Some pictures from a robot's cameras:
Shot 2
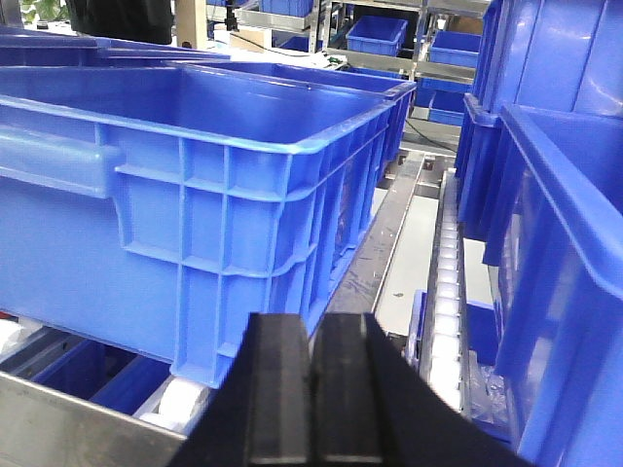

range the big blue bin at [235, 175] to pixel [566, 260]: 16.5 cm
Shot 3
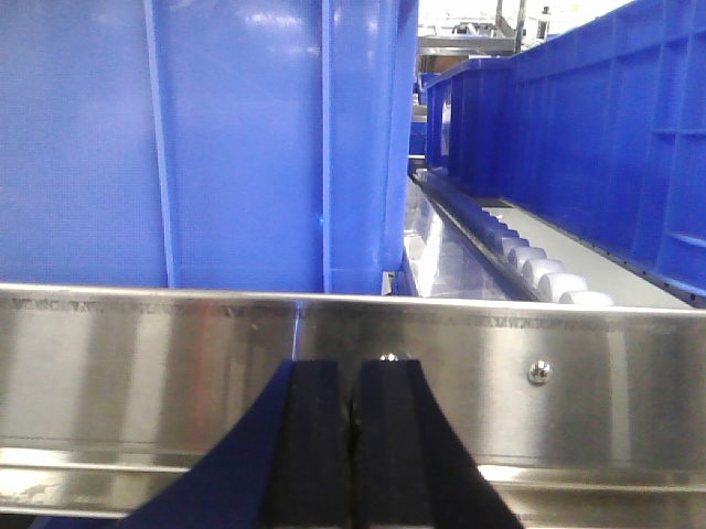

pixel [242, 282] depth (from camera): 23.4 cm
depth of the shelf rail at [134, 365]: 21.9 cm
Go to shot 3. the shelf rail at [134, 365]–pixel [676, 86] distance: 28.5 cm
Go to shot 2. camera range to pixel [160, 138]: 24.9 cm
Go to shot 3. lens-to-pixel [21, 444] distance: 22.0 cm
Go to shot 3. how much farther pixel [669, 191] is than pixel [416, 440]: 19.4 cm
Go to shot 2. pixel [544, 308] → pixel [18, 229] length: 31.6 cm
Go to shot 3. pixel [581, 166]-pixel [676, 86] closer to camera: pixel [676, 86]
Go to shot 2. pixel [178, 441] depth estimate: 26.0 cm
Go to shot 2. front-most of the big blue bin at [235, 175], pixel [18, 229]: the big blue bin at [235, 175]
